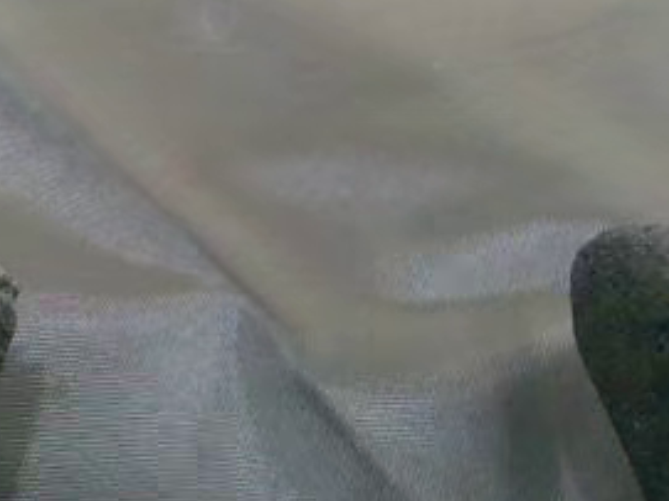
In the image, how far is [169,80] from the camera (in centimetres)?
17.8

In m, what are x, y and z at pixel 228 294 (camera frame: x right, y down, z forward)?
(-0.015, 0.006, 0.143)

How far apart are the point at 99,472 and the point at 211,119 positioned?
7.0 centimetres

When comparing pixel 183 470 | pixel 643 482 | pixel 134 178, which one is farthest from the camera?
pixel 134 178

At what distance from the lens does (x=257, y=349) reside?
137 mm

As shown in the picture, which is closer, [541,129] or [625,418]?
[625,418]

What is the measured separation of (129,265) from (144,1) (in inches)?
2.84

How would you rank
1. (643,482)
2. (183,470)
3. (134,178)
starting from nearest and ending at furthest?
1. (643,482)
2. (183,470)
3. (134,178)

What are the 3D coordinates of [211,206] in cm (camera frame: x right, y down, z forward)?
(-1.9, -0.7, 15.7)

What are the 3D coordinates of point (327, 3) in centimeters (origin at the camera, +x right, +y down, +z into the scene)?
(-0.2, -4.9, 19.7)

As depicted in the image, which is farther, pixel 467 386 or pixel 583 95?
pixel 583 95

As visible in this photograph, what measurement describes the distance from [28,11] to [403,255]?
0.095 m

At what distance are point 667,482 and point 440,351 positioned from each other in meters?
0.050

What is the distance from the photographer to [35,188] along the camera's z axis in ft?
0.518

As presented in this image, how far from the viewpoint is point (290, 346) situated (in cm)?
13.7

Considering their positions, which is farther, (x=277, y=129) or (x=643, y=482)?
(x=277, y=129)

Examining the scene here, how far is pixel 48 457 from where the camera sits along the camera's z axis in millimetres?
124

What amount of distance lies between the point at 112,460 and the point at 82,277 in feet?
0.103

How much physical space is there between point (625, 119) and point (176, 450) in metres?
0.097

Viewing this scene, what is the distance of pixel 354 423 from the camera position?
129mm

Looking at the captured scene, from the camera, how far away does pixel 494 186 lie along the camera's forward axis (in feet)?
0.533

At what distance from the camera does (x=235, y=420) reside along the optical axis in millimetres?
129

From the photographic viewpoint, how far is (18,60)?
0.181 meters
